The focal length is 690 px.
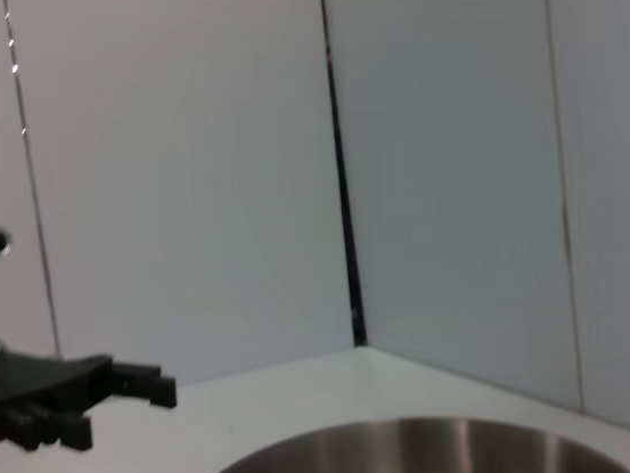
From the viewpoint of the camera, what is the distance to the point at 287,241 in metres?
0.972

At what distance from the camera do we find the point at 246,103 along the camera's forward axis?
3.053 ft

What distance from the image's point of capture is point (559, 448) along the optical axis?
378 mm

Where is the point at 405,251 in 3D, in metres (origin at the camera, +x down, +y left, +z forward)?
(0.019, -0.117, 0.894)

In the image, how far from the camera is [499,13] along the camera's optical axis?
67.8 centimetres

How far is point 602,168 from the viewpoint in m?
0.601

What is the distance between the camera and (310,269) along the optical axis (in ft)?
3.254

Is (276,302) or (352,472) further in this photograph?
(276,302)

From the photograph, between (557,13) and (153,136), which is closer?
(557,13)

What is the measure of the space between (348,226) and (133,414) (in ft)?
1.302

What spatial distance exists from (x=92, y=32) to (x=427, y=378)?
587 mm

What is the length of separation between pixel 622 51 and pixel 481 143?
0.190 m

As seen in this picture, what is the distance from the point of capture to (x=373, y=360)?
982mm

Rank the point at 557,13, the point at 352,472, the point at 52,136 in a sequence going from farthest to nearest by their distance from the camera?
the point at 52,136, the point at 557,13, the point at 352,472

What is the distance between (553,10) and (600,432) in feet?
1.276

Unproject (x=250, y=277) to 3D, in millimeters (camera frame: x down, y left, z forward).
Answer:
(57, 89, 948)

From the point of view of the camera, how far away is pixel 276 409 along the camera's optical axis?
31.57 inches

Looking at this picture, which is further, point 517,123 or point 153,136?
point 153,136

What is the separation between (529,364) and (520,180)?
0.195 metres

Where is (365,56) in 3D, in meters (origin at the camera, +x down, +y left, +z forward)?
(-0.232, -0.065, 0.894)

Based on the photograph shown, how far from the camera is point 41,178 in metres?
0.815

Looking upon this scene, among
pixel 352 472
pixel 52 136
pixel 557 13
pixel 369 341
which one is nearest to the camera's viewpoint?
pixel 352 472

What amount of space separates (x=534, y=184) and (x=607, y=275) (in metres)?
0.112
